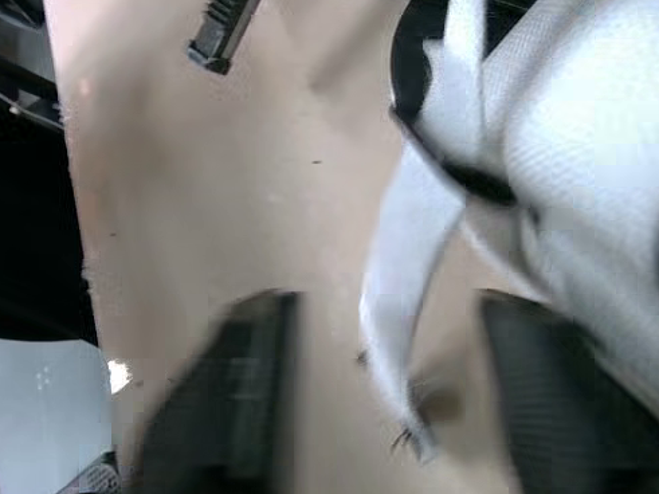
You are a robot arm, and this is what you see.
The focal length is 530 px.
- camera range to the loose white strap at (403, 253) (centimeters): 9.3
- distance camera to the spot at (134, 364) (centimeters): 20.6
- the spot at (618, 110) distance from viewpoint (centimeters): 6.1
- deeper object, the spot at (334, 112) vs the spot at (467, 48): spot at (334, 112)
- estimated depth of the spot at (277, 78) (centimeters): 19.8
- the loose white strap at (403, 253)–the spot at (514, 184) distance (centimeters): 2.4
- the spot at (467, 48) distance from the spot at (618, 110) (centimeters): 2.8
